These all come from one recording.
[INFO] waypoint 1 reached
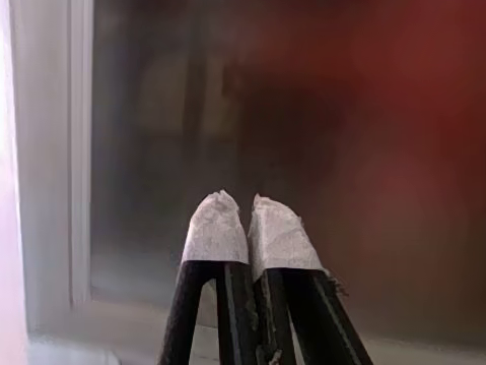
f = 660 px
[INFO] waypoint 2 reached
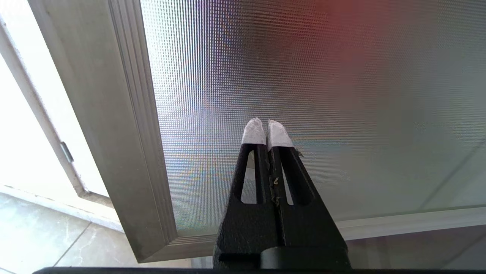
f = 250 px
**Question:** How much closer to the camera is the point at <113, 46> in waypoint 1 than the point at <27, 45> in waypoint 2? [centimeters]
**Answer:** 33.4

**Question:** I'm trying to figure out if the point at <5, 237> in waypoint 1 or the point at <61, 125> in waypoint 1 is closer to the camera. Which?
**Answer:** point at <61, 125> in waypoint 1

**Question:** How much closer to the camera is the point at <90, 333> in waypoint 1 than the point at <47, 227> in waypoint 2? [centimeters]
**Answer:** 74.5

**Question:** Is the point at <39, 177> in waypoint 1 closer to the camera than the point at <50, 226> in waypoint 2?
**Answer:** yes

